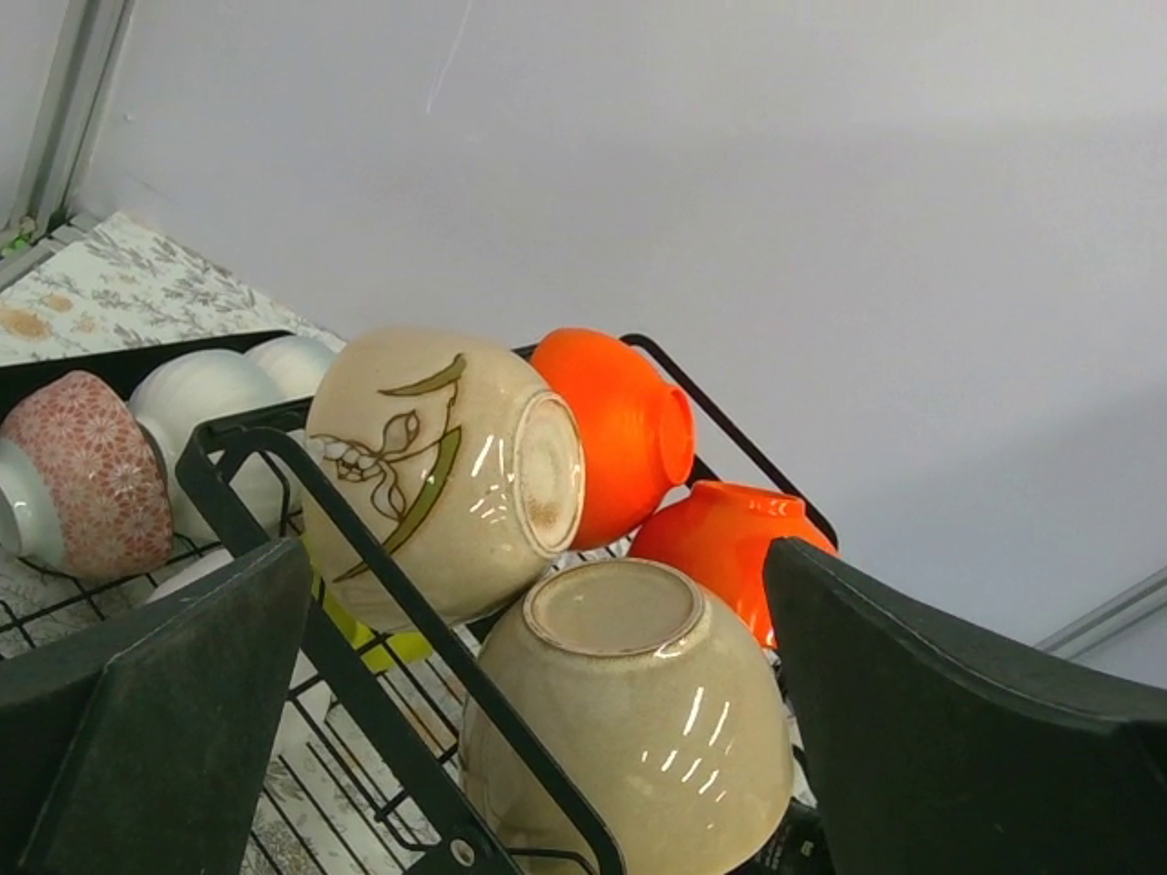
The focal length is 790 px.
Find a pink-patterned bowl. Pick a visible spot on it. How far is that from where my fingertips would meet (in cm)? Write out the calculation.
Where the fingertips would meet: at (540, 545), depth ≈ 14.9 cm
Pink-patterned bowl: at (73, 483), depth ≈ 37.0 cm
Forward = object depth − fingertip depth = 37.0 − 14.9 = 22.1 cm
Right of the fingertips ≈ -22.6 cm
Down from the fingertips ≈ -0.1 cm
Total distance = √(forward² + right² + down²) = √(22.1² + (-22.6)² + (-0.1)²) = 31.6 cm
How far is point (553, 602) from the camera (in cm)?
25.5
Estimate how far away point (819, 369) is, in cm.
75.6
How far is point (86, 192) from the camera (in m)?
0.677
